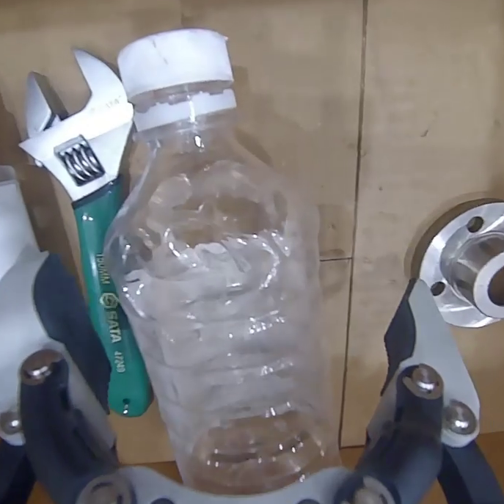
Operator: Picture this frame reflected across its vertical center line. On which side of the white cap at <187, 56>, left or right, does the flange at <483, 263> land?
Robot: left
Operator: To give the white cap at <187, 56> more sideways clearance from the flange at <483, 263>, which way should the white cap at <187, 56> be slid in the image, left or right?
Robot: left
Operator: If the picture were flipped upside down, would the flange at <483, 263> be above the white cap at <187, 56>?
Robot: yes
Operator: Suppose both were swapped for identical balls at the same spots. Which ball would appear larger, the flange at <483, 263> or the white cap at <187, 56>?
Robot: the white cap
